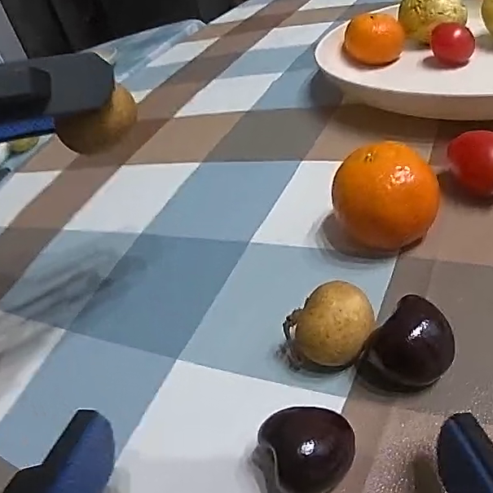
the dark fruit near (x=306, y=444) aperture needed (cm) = 2.4
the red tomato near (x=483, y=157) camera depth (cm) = 18.6
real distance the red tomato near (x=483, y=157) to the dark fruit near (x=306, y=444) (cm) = 13.7
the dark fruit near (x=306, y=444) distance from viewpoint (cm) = 12.2
